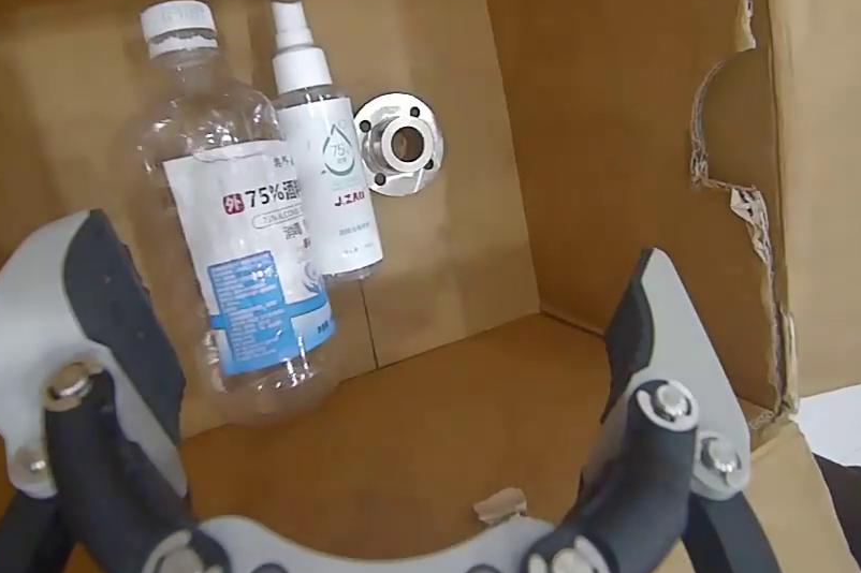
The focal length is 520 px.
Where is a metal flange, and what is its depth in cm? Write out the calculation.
Position in the image: (400, 144)
Endpoints: (389, 93), (413, 194)
Size in the image = √((413 - 389)² + (194 - 93)²) = 104 px
Physical size ≈ 5.5 cm
Distance from the camera = focal length · physical size / size in the image = 520 · 5.5 / 104 = 27.5 cm
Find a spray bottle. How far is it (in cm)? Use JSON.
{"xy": [329, 160], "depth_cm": 23.8}
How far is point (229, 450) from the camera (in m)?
0.252
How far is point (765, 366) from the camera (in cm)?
19.7
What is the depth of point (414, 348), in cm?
30.5
